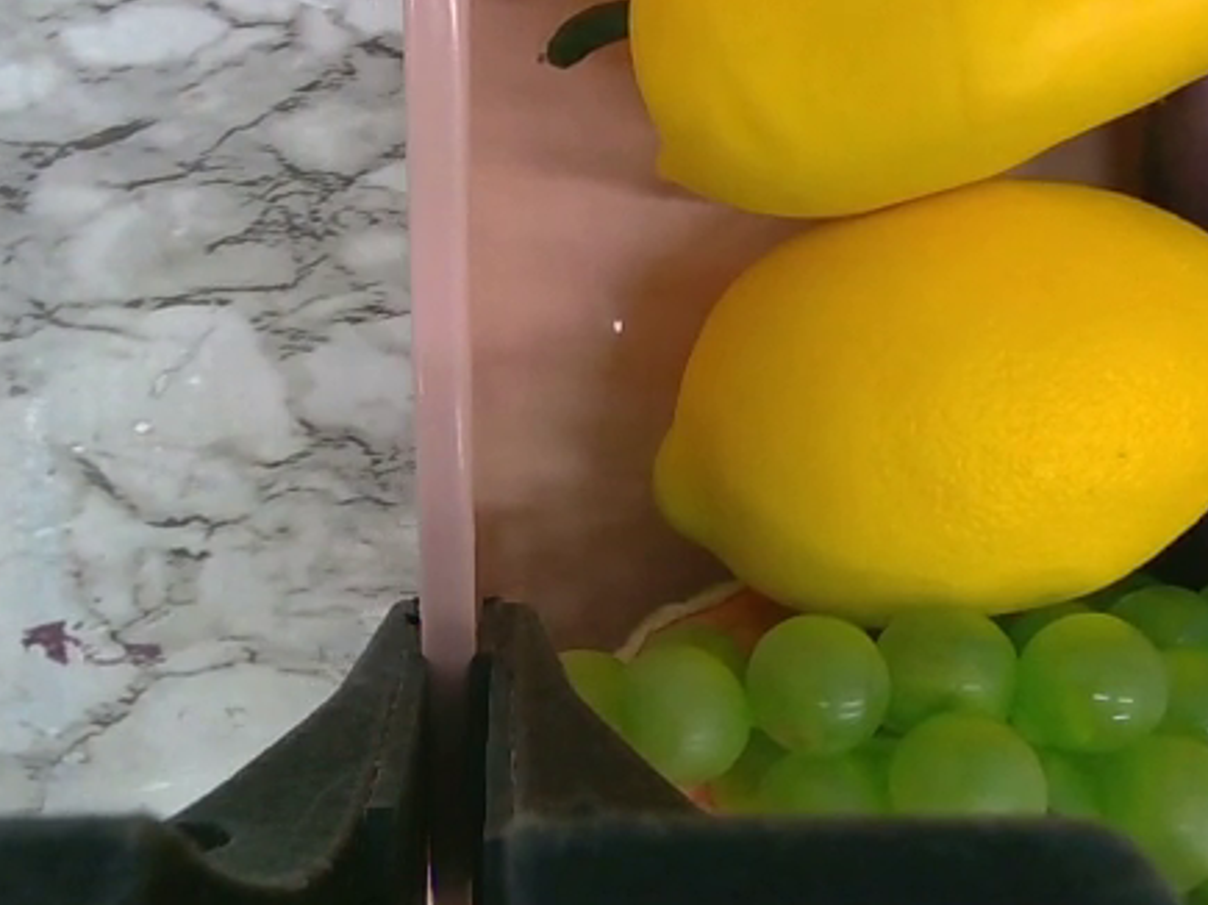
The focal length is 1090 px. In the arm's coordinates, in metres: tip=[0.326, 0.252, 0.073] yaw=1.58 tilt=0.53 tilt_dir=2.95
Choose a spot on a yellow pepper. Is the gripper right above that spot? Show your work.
Yellow pepper: pixel (884, 6)
Going straight down, the gripper lands at: (452, 487)
Gap right in the picture ≈ 0.043 m
Gap up in the picture ≈ 0.078 m
Picture right, in the arm's axes = (cos(yaw), sin(yaw)) = (cos(1.58), sin(1.58)) = (-0.009, 1.000)
Picture up, in the arm's axes = (-sin(yaw), cos(yaw)) = (-1.000, -0.009)
Move = gap right × picture right + gap up × picture up = 0.043 × (-0.009, 1.000) + 0.078 × (-1.000, -0.009) = (-0.078, 0.042) m
Target = tip + move = (0.326, 0.252) + (-0.078, 0.042) = (0.248, 0.294) m
Distance to move = √((-0.078)² + 0.042²) = 0.089 m
Lined up (within 0.02 m)? 0.089 ≥ 0.02, so no
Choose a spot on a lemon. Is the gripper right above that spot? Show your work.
Lemon: pixel (984, 395)
Going straight down, the gripper lands at: (452, 487)
Gap right in the picture ≈ 0.065 m
Gap up in the picture ≈ 0.032 m
Picture right, in the arm's axes = (cos(yaw), sin(yaw)) = (cos(1.58), sin(1.58)) = (-0.009, 1.000)
Picture up, in the arm's axes = (-sin(yaw), cos(yaw)) = (-1.000, -0.009)
Move = gap right × picture right + gap up × picture up = 0.065 × (-0.009, 1.000) + 0.032 × (-1.000, -0.009) = (-0.033, 0.065) m
Target = tip + move = (0.326, 0.252) + (-0.033, 0.065) = (0.293, 0.317) m
Distance to move = √((-0.033)² + 0.065²) = 0.073 m
Lined up (within 0.02 m)? 0.073 ≥ 0.02, so no
